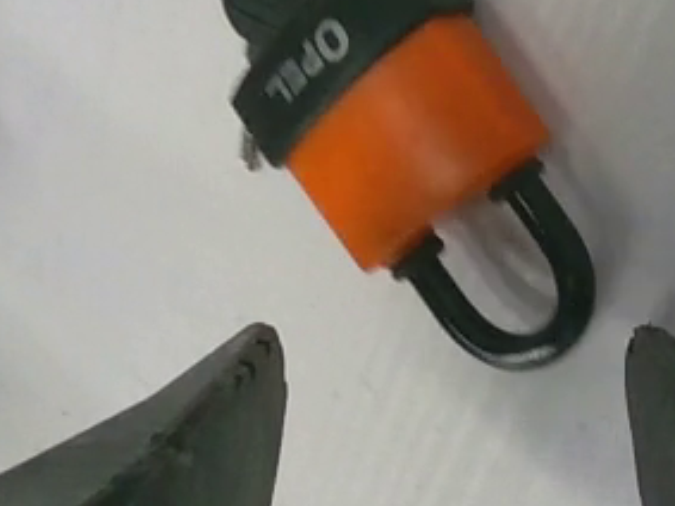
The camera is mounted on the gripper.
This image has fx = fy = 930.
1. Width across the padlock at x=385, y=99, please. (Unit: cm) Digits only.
4.1
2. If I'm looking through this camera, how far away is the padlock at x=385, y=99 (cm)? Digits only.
14.8
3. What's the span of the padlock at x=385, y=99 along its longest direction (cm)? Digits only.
7.0
